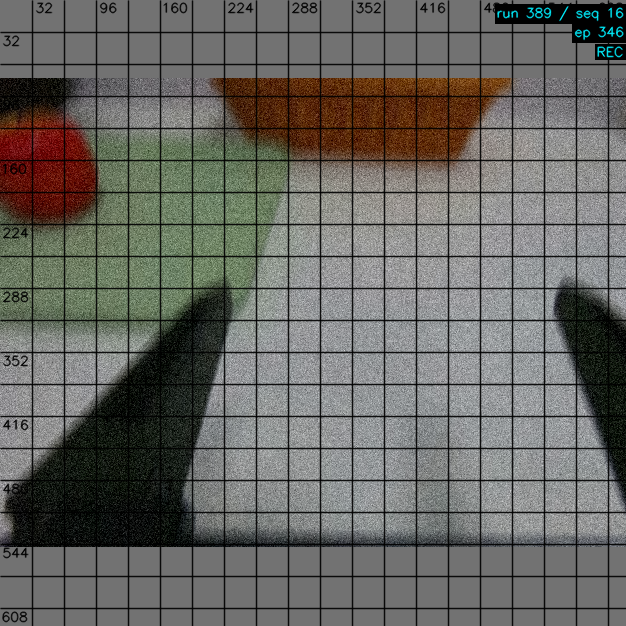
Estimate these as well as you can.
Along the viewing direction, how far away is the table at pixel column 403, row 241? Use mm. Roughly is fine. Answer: 332 millimeters
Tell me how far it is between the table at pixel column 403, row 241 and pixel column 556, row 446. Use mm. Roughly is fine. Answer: 189 millimeters
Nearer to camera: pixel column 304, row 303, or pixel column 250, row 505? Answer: pixel column 250, row 505
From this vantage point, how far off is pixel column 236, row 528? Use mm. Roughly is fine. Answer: 179 millimeters
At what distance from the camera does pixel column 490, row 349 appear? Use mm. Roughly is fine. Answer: 245 millimeters
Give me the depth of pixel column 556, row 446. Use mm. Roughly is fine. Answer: 196 millimeters
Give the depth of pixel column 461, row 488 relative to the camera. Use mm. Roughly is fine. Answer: 185 millimeters
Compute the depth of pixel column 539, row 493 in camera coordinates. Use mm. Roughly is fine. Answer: 180 millimeters
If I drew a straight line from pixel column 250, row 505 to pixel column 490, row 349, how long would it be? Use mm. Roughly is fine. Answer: 158 millimeters
